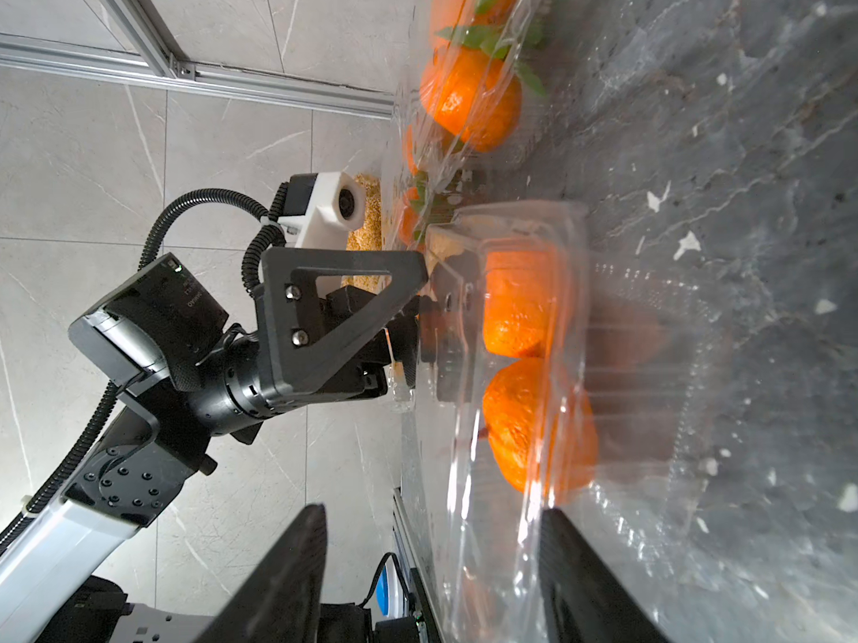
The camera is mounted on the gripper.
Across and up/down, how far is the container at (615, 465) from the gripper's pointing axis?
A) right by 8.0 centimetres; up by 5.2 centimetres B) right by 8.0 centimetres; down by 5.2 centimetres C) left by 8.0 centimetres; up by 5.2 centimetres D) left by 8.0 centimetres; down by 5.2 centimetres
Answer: B
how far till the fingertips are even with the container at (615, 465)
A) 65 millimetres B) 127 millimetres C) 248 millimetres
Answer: A
